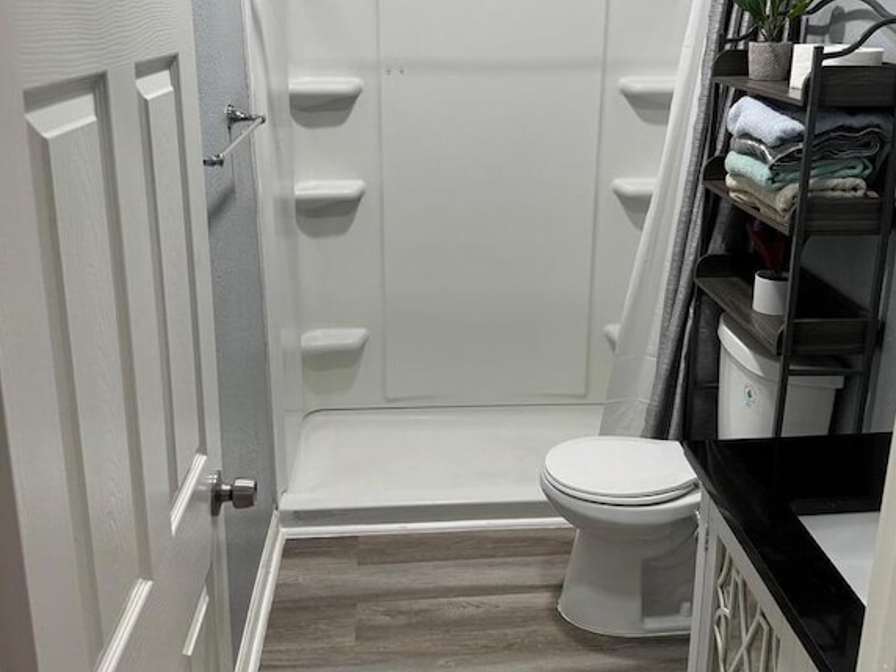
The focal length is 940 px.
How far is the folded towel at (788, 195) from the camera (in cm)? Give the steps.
Edge pixels: (728, 194), (877, 197)
Real span ≈ 31.1 cm
Apparent span = √((877 - 728)² + (197 - 194)²) = 149 px
Depth = focal length × real span / apparent span = 940 × 31.1 / 149 = 196.2 cm
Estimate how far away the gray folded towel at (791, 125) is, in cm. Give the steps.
Edge pixels: (727, 112), (889, 133)
Real span ≈ 34.7 cm
Apparent span = √((889 - 727)² + (133 - 112)²) = 163 px
Depth = focal length × real span / apparent span = 940 × 34.7 / 163 = 200.1 cm
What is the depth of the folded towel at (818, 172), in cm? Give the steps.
Edge pixels: (724, 166), (871, 174)
Real span ≈ 31.3 cm
Apparent span = √((871 - 724)² + (174 - 166)²) = 147 px
Depth = focal length × real span / apparent span = 940 × 31.3 / 147 = 200.1 cm
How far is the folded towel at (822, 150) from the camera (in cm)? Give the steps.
Edge pixels: (730, 151), (885, 143)
Real span ≈ 30.9 cm
Apparent span = √((885 - 730)² + (151 - 143)²) = 155 px
Depth = focal length × real span / apparent span = 940 × 30.9 / 155 = 187.4 cm
